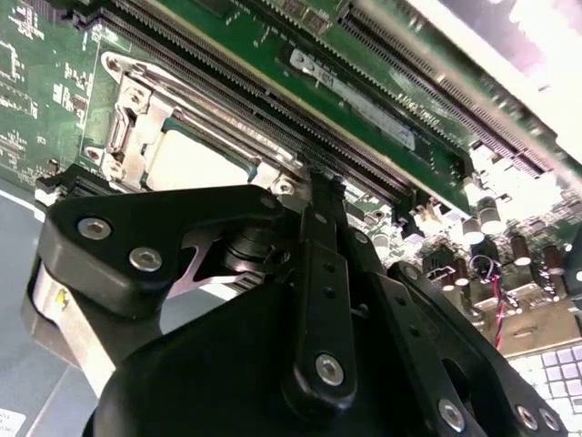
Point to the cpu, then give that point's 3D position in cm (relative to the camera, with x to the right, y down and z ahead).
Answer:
[195, 155], at (-3.9, -2.6, 15.0)

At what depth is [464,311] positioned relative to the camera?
17.9cm

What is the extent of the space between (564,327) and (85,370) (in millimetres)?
178

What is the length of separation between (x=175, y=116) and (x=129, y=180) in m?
0.05

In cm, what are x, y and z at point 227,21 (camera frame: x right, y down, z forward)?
(-1.6, -5.1, 9.4)

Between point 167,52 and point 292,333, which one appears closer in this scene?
point 292,333

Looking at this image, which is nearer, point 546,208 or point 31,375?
point 546,208

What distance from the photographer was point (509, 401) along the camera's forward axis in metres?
0.08

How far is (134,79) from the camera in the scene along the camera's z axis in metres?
0.13

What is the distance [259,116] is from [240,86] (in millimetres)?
13

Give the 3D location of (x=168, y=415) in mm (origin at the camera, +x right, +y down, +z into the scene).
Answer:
(-17, 28, 51)

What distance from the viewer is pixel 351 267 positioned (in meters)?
0.11

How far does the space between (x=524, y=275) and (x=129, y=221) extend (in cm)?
16.6

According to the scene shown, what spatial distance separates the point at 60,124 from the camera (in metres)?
0.16

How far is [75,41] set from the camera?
0.13 m

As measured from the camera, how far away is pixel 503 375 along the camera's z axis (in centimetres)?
8.5

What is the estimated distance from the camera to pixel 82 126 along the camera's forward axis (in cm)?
16.2

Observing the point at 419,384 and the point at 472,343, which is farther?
the point at 472,343
